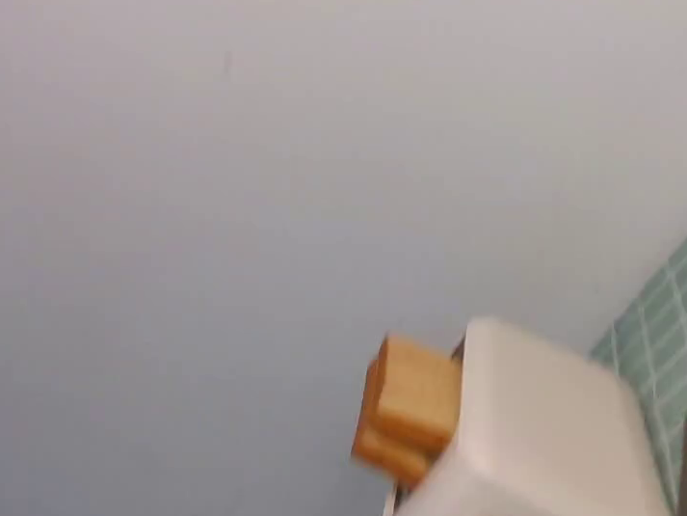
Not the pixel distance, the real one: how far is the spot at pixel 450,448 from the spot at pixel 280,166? Around 38.1 cm
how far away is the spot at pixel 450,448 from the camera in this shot Around 53.8 cm
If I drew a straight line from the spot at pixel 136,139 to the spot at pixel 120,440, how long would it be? Around 38.1 cm
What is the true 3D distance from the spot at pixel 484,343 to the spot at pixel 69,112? Around 45.8 cm
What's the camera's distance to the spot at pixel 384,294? Around 88.8 cm
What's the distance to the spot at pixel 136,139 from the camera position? Around 84.9 cm
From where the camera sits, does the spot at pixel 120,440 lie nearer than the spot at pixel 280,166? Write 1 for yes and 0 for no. 0
